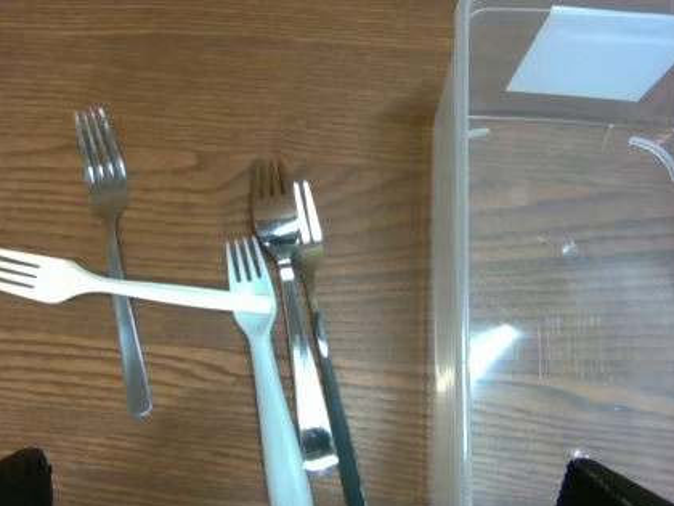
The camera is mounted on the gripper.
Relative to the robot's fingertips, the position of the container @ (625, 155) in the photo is higher.
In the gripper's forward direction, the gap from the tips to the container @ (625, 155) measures 26.3 centimetres.
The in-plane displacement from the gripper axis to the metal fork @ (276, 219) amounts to 1.8 centimetres left and 2.5 centimetres down.
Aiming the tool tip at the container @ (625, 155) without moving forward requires 20.2 centimetres right and 0.5 centimetres up.
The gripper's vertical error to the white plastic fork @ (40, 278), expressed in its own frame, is 5.6 centimetres down.
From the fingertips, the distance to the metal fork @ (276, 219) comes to 22.6 centimetres.
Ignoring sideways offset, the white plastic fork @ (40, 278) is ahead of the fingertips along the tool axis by 20.6 centimetres.
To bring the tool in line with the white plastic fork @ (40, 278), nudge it left.
